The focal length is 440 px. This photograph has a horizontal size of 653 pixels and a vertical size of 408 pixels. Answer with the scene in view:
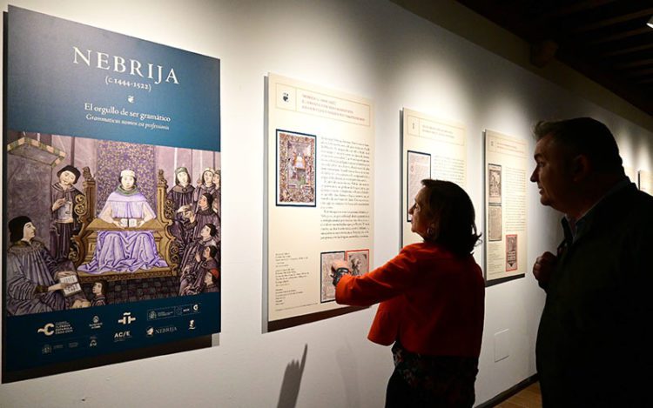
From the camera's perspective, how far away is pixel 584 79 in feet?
17.1

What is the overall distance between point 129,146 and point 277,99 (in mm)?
756

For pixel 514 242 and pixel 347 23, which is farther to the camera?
pixel 514 242

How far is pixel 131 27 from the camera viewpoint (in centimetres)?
167

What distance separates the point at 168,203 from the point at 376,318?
3.40 ft

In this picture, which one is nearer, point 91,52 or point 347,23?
point 91,52

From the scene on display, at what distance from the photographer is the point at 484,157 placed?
363 centimetres

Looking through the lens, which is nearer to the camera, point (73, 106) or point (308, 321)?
point (73, 106)

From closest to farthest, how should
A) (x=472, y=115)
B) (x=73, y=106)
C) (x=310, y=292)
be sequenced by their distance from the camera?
(x=73, y=106), (x=310, y=292), (x=472, y=115)

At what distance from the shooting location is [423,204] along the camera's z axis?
6.34 ft

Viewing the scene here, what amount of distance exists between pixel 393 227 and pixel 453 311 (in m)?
1.04

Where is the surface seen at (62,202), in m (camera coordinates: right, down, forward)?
(-0.89, -0.01, 1.47)

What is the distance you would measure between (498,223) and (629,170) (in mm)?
3698

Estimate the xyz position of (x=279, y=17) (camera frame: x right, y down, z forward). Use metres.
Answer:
(-0.23, -0.92, 2.16)

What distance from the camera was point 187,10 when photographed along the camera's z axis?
1.82 meters

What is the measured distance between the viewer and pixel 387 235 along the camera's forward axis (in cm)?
276

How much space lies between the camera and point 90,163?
1.53 m

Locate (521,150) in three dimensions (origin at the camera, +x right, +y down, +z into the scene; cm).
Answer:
(184, -51, 412)

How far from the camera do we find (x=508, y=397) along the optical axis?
3898 millimetres

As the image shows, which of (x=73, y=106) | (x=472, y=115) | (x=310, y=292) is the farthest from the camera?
(x=472, y=115)

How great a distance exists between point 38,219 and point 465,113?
296 centimetres

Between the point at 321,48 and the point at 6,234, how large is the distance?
1.69m

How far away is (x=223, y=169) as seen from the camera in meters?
1.93
